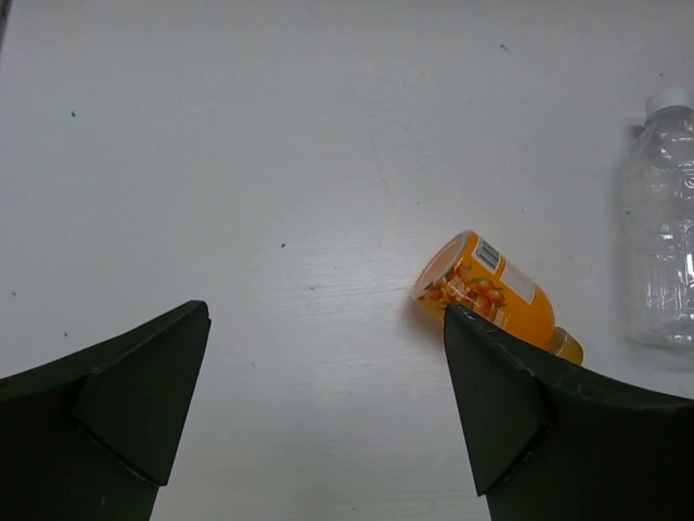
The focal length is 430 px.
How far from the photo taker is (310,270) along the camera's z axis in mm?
343

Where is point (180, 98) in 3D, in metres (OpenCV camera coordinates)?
(-0.148, -0.155, 0.395)

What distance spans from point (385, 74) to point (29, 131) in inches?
13.11

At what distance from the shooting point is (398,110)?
0.388 meters

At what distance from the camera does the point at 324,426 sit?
1.006ft

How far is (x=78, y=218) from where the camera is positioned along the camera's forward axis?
14.14 inches

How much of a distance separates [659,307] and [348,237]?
25.1 centimetres

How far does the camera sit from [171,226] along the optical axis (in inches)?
14.00

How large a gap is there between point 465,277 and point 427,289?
26mm

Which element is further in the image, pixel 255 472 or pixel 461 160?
pixel 461 160

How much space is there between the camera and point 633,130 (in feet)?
1.245

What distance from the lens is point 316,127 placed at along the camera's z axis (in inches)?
15.11

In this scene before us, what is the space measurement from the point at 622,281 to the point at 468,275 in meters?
0.165

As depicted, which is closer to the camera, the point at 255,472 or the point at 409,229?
the point at 255,472

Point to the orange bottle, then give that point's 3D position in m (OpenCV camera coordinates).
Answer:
[487,283], at (0.092, 0.012, 0.262)

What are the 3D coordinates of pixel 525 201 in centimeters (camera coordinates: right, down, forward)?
(15.8, -5.4, 35.9)

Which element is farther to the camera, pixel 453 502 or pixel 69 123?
pixel 69 123

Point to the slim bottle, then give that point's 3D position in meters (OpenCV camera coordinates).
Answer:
[659,228], at (0.267, -0.030, 0.350)

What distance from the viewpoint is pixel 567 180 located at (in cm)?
36.5
